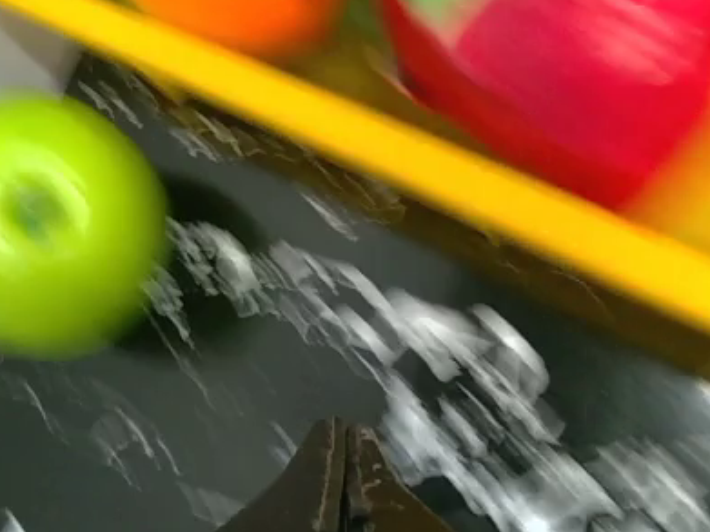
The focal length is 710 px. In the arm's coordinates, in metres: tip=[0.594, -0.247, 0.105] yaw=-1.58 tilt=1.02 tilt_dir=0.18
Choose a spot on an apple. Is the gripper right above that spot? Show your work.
Apple: pixel (33, 209)
Where the gripper would land: (426, 444)
Offset right in the picture: about -0.104 m
Offset up in the picture: about 0.068 m
Picture right, in the arm's axes = (cos(yaw), sin(yaw)) = (cos(-1.58), sin(-1.58)) = (-0.009, -1.000)
Picture up, in the arm's axes = (-sin(yaw), cos(yaw)) = (1.000, -0.009)
Move = offset right * picture right + offset up * picture up = -0.104 * (-0.009, -1.000) + 0.068 * (1.000, -0.009) = (0.069, 0.103) m
Goal = tip + move = (0.594, -0.247) + (0.069, 0.103) = (0.663, -0.144) m
Length of the move = sqrt(0.069^2 + 0.103^2) = 0.124 m
Lined up (within 0.02 m)? 0.124 >= 0.02, so no
